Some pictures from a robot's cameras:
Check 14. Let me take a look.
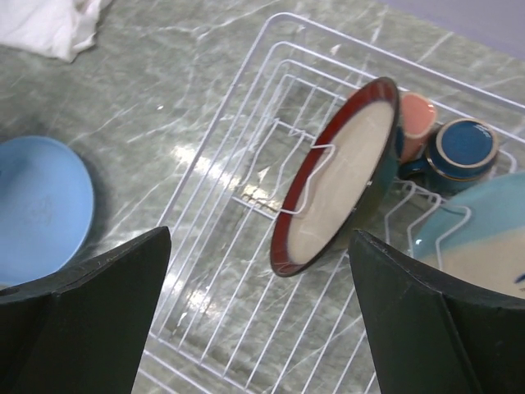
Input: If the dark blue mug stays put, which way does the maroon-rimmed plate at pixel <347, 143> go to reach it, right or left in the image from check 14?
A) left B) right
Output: B) right
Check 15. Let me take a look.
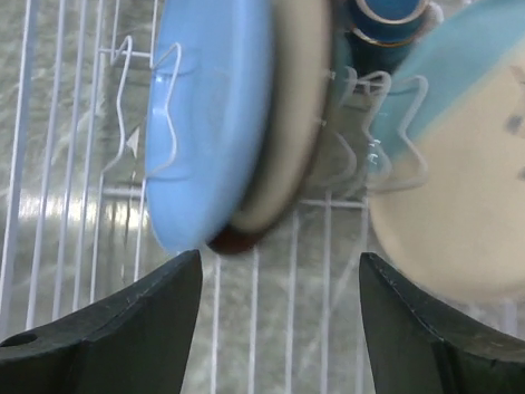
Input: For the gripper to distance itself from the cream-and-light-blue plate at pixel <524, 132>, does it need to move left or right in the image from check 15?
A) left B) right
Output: A) left
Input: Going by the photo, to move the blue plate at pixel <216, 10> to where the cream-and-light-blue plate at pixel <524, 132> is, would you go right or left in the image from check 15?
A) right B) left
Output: A) right
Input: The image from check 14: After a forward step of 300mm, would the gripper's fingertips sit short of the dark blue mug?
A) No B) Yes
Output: A) No
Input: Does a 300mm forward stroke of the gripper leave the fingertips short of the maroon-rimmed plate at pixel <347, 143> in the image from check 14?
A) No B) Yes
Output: A) No
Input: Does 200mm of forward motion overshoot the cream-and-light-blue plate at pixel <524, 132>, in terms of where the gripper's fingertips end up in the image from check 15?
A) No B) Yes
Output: B) Yes
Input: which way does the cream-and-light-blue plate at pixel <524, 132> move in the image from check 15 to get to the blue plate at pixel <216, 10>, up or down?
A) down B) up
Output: B) up
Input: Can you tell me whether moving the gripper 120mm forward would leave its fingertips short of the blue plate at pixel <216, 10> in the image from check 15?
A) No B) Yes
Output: B) Yes
